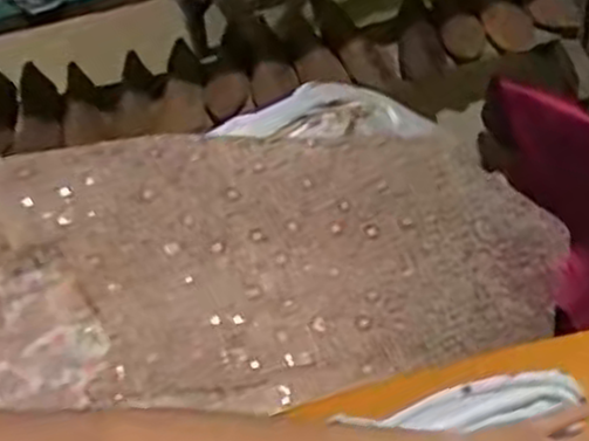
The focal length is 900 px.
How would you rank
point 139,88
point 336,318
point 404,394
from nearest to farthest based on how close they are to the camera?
point 404,394 → point 336,318 → point 139,88

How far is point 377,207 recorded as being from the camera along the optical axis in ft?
3.07

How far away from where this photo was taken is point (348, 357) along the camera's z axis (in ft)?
2.75

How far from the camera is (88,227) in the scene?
0.89m

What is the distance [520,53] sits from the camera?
169.5cm

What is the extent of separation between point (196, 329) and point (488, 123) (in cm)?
113.1

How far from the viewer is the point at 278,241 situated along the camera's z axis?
0.89 meters

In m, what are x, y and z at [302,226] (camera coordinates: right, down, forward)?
(0.009, 0.006, 0.907)

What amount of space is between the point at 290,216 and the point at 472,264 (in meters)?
0.23

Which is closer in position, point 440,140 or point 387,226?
point 387,226

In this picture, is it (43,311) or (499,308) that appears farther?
(499,308)

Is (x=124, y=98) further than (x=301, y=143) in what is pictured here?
Yes

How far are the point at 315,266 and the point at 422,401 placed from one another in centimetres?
28.7

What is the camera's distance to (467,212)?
41.41 inches

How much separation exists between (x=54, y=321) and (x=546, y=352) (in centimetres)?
49.4

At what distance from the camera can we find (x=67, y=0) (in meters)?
1.27

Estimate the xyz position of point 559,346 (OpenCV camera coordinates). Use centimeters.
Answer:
(20.2, 9.6, 66.7)

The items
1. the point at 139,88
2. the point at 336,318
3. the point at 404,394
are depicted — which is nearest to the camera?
the point at 404,394

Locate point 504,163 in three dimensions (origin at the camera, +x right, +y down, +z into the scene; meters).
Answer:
(0.433, -0.120, 1.842)

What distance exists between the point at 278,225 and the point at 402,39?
0.89m

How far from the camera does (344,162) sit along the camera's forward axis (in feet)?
3.16

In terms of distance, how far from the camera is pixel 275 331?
0.84m

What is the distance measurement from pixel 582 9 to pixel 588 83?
14.0 cm
